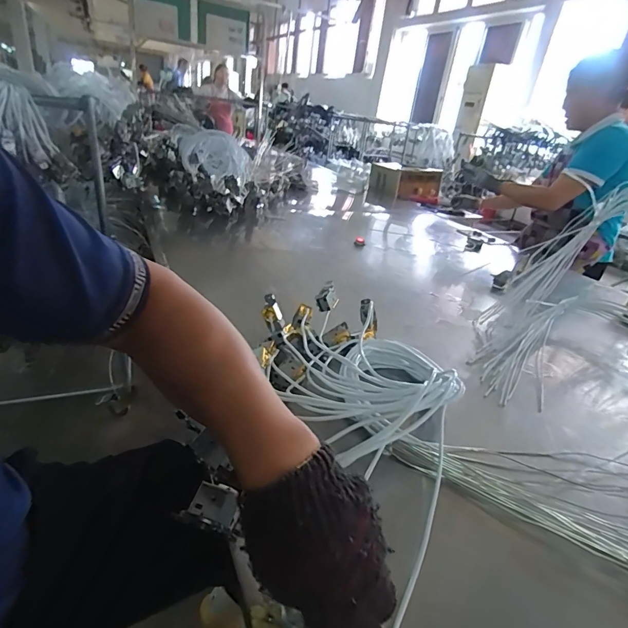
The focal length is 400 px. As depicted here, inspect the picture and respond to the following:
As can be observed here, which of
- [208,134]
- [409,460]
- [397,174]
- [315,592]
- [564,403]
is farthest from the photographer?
[397,174]

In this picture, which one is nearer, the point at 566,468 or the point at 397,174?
the point at 566,468

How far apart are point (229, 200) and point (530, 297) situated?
3.045ft

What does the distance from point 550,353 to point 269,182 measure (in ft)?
4.316

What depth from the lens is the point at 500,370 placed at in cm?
66.9

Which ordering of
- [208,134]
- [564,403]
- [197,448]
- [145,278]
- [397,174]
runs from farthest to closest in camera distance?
[397,174] > [208,134] > [564,403] > [197,448] > [145,278]

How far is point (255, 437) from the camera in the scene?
27.4cm

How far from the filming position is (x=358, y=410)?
19.70 inches

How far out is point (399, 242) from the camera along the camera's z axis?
1.841m

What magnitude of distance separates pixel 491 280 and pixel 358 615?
3.229 ft

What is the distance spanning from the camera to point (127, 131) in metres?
1.179

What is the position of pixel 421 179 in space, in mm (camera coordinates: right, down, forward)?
(595, -749, 2231)

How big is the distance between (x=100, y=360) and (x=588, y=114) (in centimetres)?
203.4

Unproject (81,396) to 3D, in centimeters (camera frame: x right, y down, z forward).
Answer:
(-88.3, 31.5, 152.7)

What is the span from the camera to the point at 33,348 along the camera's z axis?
114.8 centimetres

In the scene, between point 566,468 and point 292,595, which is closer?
point 292,595

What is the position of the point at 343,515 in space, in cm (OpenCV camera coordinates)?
(1.9, 12.9, 25.8)

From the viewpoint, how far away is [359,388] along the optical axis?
1.727 feet

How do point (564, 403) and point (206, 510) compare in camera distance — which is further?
point (564, 403)

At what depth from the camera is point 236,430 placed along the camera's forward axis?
284 mm

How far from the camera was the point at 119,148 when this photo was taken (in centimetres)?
122.3

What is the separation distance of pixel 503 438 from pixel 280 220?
1562 millimetres

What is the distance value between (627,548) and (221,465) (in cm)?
42.0
